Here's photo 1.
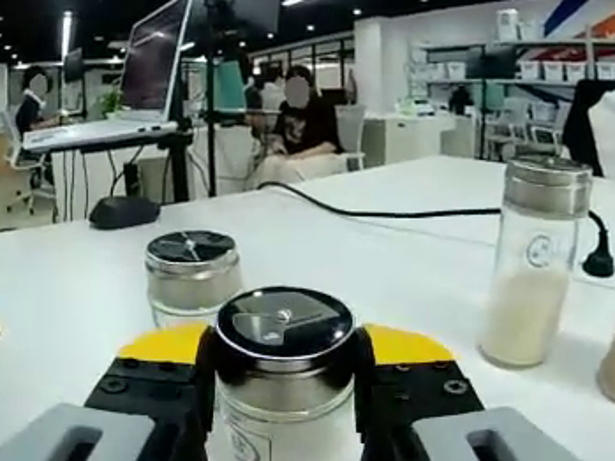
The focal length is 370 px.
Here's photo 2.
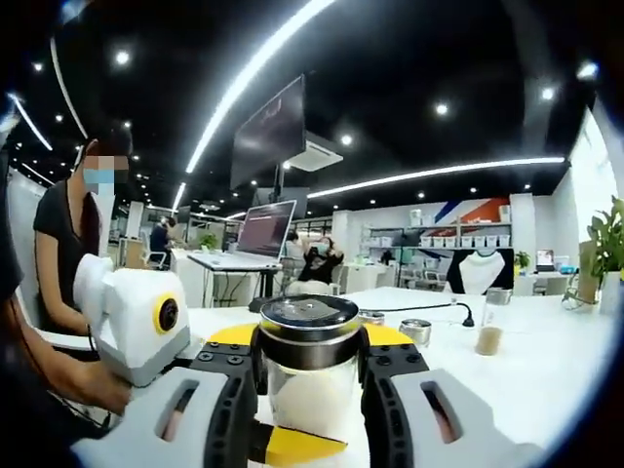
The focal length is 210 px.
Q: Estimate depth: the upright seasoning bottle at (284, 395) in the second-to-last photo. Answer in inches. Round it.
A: about 4 in
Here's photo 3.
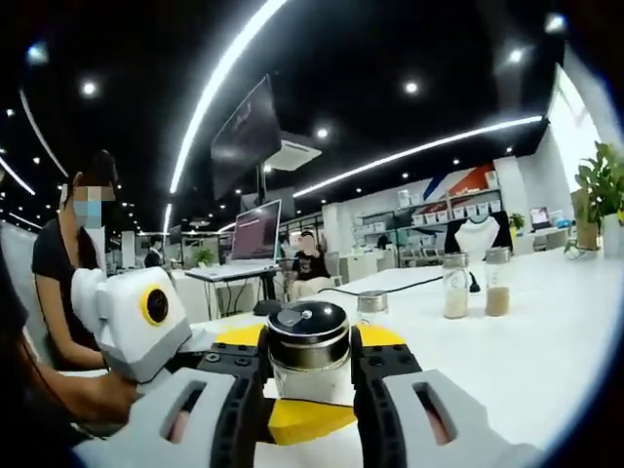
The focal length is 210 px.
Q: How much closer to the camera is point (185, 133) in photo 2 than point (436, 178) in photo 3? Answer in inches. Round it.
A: 64 in
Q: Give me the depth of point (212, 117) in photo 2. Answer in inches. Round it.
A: about 86 in
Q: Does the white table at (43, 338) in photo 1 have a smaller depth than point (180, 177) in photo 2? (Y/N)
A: Y
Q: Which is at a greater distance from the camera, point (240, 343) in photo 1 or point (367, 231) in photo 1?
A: point (367, 231) in photo 1
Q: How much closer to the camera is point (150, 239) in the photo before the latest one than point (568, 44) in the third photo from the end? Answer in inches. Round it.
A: 28 in
